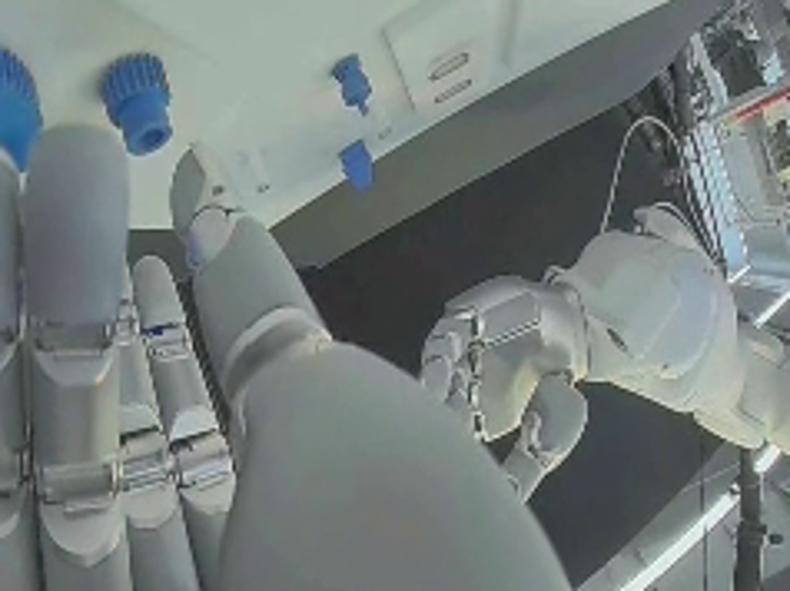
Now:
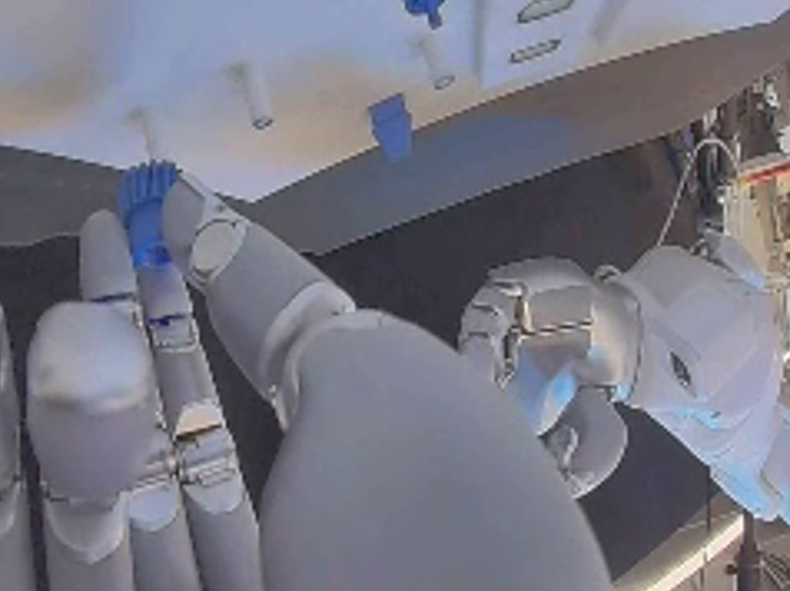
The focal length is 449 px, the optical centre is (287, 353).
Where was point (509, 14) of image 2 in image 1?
[423, 79]
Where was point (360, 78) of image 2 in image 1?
[327, 139]
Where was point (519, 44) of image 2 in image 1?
[438, 91]
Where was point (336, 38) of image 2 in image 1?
[303, 122]
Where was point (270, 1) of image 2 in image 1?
[257, 115]
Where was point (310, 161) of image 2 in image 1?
[296, 200]
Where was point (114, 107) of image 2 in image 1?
[157, 195]
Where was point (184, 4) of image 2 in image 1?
[203, 129]
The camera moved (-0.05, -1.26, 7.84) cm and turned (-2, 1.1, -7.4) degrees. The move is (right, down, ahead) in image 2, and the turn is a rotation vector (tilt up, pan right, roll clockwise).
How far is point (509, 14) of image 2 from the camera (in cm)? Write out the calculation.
In image 1: (423, 79)
Lens distortion: too large to triangulate
Depth ≈ 14.7 cm
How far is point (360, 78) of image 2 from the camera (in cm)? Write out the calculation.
In image 1: (327, 139)
Lens distortion: too large to triangulate
Depth ≈ 19.4 cm
